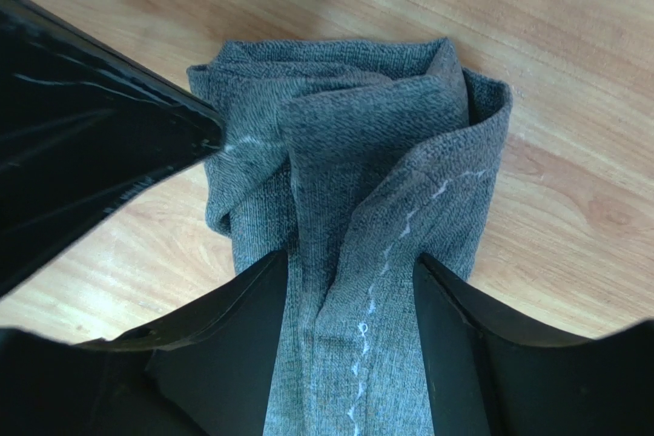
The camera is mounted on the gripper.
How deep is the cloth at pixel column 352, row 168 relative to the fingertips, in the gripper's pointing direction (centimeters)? 1.0 cm
